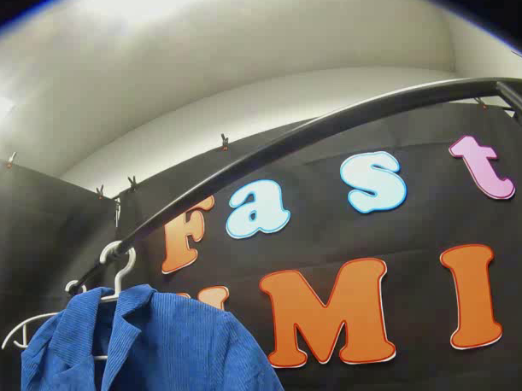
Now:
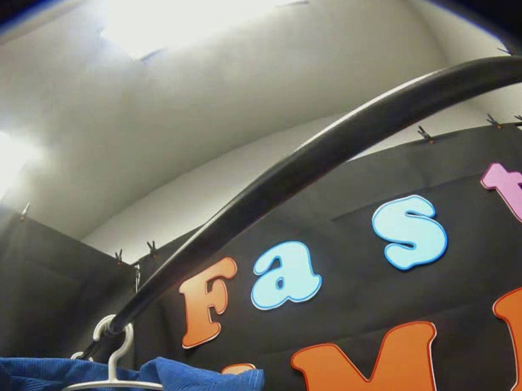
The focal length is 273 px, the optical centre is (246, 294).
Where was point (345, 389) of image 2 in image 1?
[305, 313]
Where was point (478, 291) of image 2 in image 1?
[430, 240]
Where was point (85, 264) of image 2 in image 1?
[69, 202]
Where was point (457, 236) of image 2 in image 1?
[416, 191]
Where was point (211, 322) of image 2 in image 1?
[189, 249]
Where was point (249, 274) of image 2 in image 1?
[225, 206]
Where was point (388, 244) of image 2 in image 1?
[352, 190]
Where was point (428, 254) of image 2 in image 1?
[387, 203]
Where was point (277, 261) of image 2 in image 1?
[251, 196]
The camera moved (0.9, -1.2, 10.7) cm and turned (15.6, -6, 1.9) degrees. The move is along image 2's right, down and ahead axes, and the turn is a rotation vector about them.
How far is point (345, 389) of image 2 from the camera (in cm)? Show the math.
In image 1: (305, 313)
Lens distortion: too large to triangulate
Estimated depth ≈ 60.7 cm
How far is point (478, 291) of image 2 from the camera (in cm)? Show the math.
In image 1: (430, 240)
Lens distortion: too large to triangulate
Estimated depth ≈ 47.8 cm
